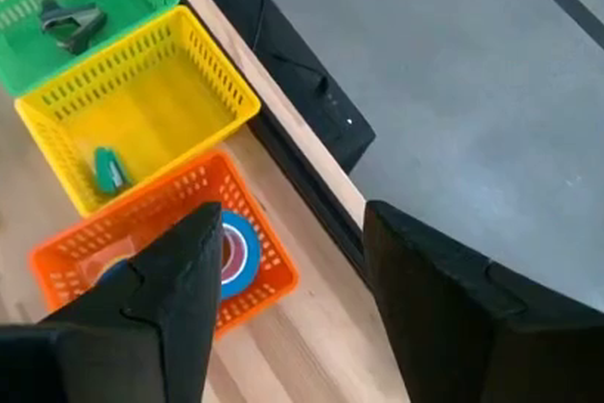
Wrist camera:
| the orange basket at (121, 228) in-plane end effector correction | left: 11.2 cm and down: 13.6 cm |
| distance, fingertips to the yellow basket at (154, 99) | 33.1 cm |
| axial distance tip to the orange basket at (121, 228) | 22.0 cm |
